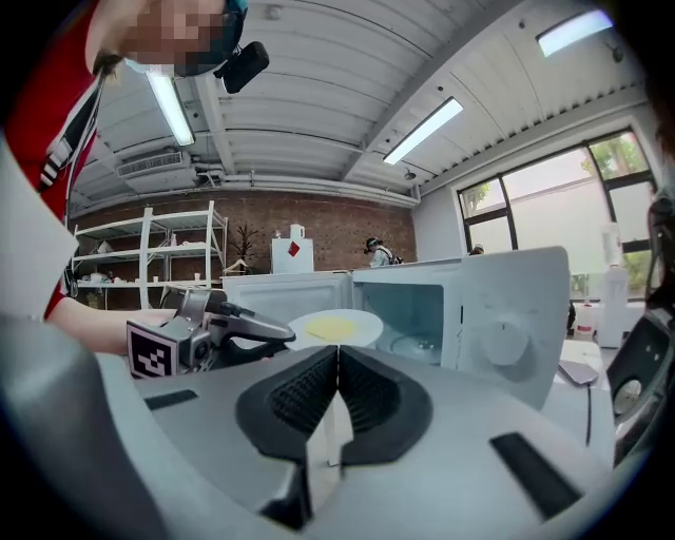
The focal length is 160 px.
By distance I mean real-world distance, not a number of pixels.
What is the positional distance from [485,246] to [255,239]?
3.891 meters

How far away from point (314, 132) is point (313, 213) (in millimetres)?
1280

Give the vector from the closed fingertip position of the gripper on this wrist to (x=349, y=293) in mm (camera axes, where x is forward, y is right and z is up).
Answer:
(327, 37, -19)

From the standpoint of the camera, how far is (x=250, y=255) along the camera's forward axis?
7.406 ft

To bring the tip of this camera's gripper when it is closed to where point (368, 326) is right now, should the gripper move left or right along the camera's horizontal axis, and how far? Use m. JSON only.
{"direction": "right", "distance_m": 0.050}

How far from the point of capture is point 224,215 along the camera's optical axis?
2.130 m

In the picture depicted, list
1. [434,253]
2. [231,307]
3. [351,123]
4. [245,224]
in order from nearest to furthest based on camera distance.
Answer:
[231,307]
[351,123]
[245,224]
[434,253]

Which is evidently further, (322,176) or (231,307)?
(322,176)

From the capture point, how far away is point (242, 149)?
1739mm

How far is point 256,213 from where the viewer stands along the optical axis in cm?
231.9

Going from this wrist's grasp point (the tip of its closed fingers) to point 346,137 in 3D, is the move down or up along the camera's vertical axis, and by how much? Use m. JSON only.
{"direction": "up", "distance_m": 1.815}

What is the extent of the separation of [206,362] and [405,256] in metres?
3.528

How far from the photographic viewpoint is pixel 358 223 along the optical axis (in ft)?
9.659

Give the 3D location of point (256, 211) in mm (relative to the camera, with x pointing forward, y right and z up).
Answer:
(2321, -1319, 905)

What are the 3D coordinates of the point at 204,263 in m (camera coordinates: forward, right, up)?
(1.952, -2.003, 0.065)

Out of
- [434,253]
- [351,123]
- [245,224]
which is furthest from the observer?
[434,253]

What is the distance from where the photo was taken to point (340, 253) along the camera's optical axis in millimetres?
2785

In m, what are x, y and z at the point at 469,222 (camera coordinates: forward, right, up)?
(2.423, 2.458, 0.854)

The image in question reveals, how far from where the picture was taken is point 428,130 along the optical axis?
1.231 metres

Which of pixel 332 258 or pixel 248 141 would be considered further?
pixel 332 258

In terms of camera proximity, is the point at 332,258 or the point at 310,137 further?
the point at 332,258

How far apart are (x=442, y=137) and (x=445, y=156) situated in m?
0.501

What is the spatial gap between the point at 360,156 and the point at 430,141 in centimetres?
109.3

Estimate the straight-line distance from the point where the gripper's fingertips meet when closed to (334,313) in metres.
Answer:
0.163

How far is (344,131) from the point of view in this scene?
1.685 m

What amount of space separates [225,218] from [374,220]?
266.3 cm

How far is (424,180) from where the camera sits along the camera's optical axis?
2846 millimetres
